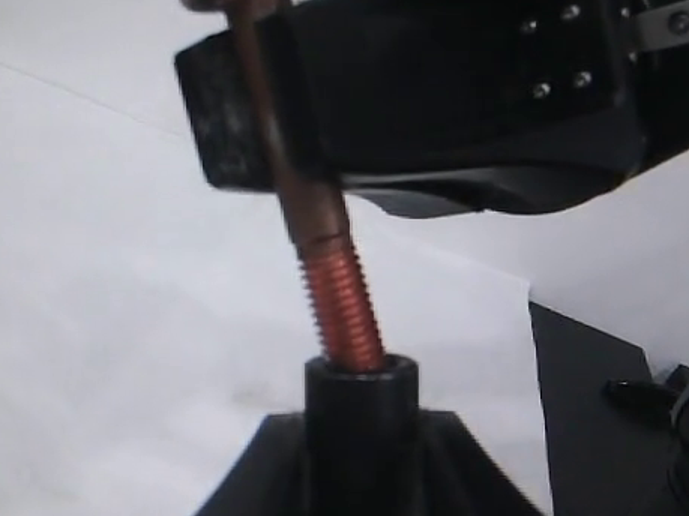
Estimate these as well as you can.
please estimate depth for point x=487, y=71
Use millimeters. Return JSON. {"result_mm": 123}
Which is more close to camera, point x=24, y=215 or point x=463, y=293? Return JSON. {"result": "point x=24, y=215"}
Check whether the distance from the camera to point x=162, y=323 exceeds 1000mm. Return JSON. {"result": false}
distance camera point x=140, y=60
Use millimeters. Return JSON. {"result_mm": 688}
